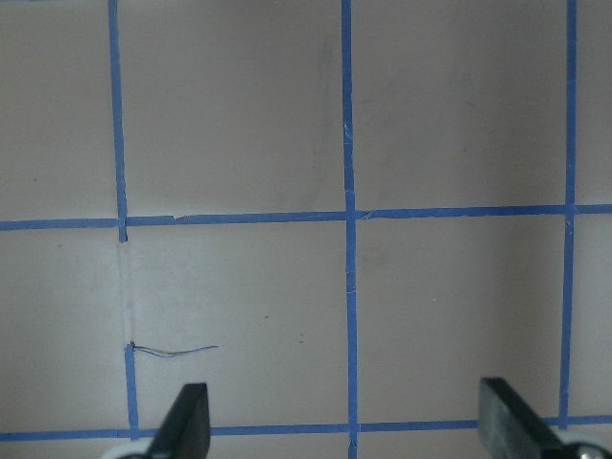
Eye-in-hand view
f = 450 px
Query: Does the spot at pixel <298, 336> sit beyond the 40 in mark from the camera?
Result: no
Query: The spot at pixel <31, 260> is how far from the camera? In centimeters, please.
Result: approx. 48.7 cm
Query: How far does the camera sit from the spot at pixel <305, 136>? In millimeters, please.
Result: approx. 476 mm
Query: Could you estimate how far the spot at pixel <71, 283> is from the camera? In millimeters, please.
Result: approx. 489 mm
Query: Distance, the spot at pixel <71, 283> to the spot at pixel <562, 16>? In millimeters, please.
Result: approx. 599 mm
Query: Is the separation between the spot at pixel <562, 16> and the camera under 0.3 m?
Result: no
